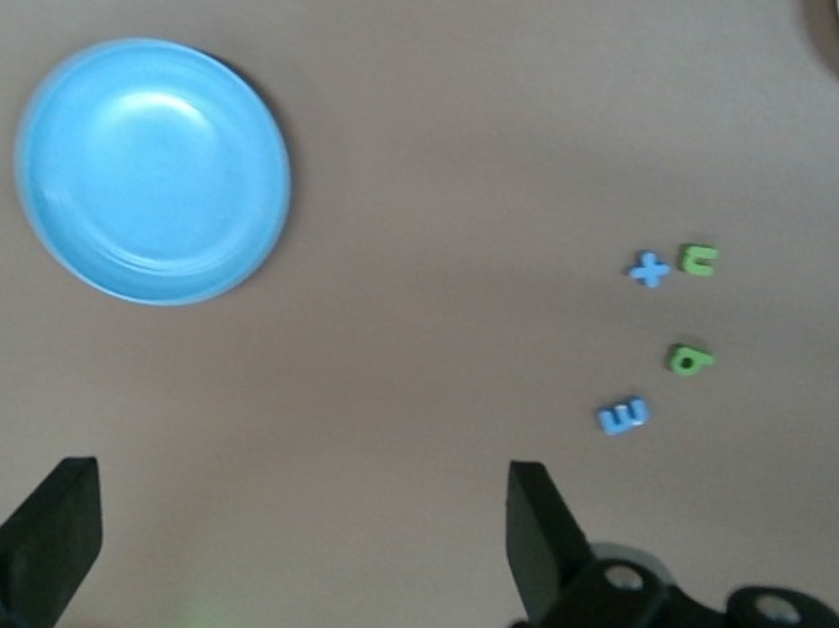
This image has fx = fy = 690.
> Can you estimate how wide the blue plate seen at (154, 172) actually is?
About 203 millimeters.
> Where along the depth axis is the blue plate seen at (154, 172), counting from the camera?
About 533 millimeters.
